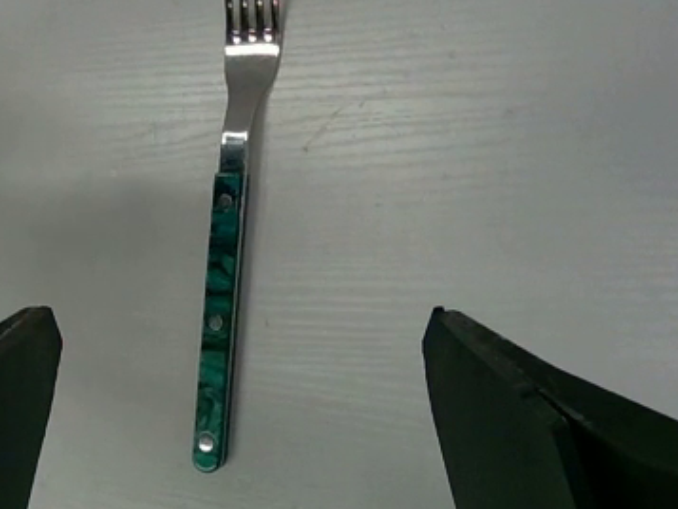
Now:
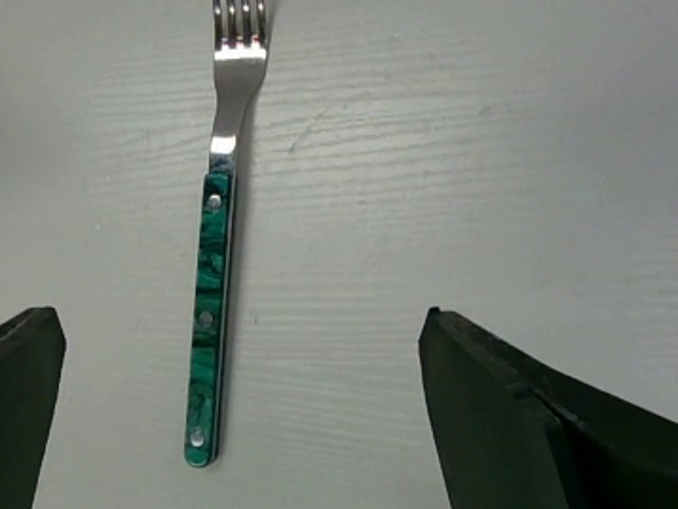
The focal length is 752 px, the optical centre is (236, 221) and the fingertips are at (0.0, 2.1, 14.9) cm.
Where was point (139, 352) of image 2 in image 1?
[147, 354]
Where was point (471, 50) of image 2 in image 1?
[493, 49]
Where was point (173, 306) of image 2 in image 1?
[182, 307]
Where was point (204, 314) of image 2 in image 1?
[214, 317]
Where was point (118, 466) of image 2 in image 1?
[125, 469]
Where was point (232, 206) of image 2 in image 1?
[243, 205]
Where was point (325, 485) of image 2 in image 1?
[336, 491]
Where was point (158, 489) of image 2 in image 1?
[166, 493]
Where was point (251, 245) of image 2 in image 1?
[263, 246]
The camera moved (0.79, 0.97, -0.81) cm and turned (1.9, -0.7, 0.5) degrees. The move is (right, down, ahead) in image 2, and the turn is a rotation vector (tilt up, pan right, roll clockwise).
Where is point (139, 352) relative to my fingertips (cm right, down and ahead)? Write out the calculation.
Same point in image 1: (147, 354)
Lens distortion: small
With the camera's turn undone = (147, 354) rotated by (-1.9, 0.7, -0.5) degrees = (157, 380)
Disparity in y = 380 − 352 = 28 px
Pixels from centre = 380 − 221 = 159 px
Depth = (focal length × move down − pixels from centre × move ahead) / disparity = (752 × 0.97 − 159 × (-0.81)) / 28 = (729.44 − (-128.79)) / 28 = 858.23 / 28 = 30.7 cm
Right of the camera = (x − centre x) × depth / focal length = (139 − 236) × 30.7 / 752 = -4.0 cm
Down from the camera = (y − centre y) × depth / focal length = (352 − 221) × 30.7 / 752 = 5.3 cm
From the fingertips = (right, down, depth) − fingertips = (-4.0, 5.3, 30.7) − (0.0, 2.1, 14.9) = (-4.0, 3.2, 15.8) cm
Would the fingertips close on that exact spot? no
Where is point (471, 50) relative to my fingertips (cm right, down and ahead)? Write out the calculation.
Same point in image 1: (493, 49)
Lens distortion: small
With the camera's turn undone = (493, 49) rotated by (-1.9, 0.7, -0.5) degrees = (500, 72)
Disparity in x = 500 − 471 = 29 px
Pixels from centre = 500 − 236 = 264 px
Depth = (focal length × move right − pixels from centre × move ahead) / disparity = (752 × 0.79 − 264 × (-0.81)) / 29 = (594.08 − (-213.84)) / 29 = 807.92 / 29 = 27.9 cm
Right of the camera = (x − centre x) × depth / focal length = (471 − 236) × 27.9 / 752 = 8.7 cm
Down from the camera = (y − centre y) × depth / focal length = (50 − 221) × 27.9 / 752 = -6.3 cm
From the fingertips = (right, down, depth) − fingertips = (8.7, -6.3, 27.9) − (0.0, 2.1, 14.9) = (8.7, -8.4, 13.0) cm
Would the fingertips close on that exact spot? no
